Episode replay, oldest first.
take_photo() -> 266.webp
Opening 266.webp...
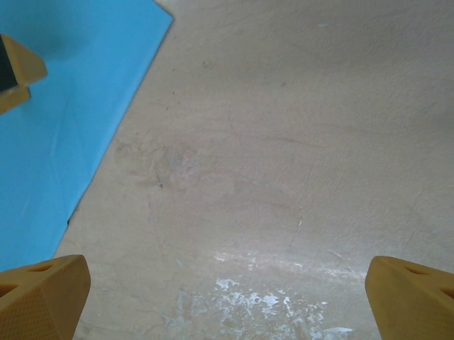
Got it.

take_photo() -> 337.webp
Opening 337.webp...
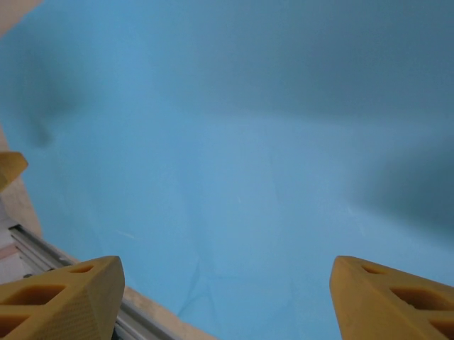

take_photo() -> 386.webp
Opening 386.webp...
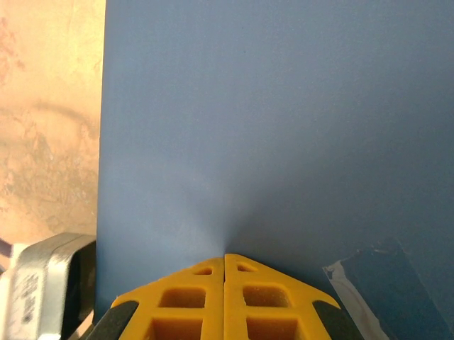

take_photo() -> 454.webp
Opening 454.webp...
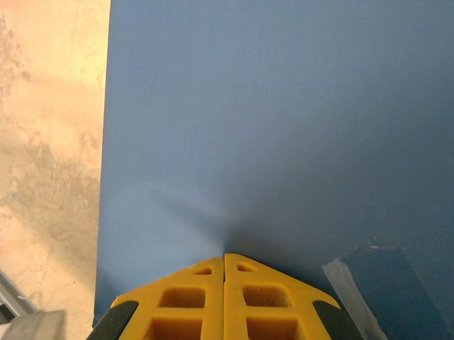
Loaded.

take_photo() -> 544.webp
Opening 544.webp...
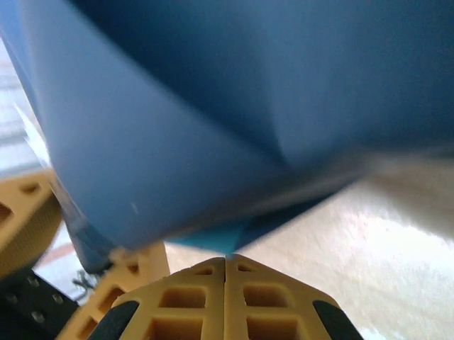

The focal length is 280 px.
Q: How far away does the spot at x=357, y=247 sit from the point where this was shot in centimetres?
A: 11.0 cm.
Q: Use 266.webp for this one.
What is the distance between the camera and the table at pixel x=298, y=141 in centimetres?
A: 17.7 cm.
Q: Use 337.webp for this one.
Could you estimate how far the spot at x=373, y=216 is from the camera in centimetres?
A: 11.2 cm.
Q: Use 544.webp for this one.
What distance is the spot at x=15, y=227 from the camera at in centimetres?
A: 9.9 cm.
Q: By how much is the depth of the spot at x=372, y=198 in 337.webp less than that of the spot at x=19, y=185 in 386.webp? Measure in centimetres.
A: 23.6 cm.
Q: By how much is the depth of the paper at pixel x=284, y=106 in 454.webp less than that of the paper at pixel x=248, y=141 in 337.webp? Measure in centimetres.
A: 6.8 cm.
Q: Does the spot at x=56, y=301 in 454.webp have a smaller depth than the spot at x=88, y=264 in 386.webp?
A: No.
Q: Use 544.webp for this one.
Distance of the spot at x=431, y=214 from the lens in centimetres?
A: 8.7 cm.
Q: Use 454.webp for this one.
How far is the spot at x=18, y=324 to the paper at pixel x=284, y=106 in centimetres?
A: 16.0 cm.
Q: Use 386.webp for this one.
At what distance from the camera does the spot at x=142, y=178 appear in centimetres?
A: 10.5 cm.
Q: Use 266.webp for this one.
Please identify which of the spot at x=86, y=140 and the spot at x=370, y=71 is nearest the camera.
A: The spot at x=370, y=71.
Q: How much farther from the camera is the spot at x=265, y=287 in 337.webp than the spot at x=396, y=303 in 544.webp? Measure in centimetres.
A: 6.0 cm.
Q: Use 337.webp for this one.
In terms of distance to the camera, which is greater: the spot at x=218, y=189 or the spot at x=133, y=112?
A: The spot at x=133, y=112.
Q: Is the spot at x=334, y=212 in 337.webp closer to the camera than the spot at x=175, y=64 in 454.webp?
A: No.
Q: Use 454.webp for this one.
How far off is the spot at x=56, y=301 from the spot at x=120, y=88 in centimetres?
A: 34.2 cm.
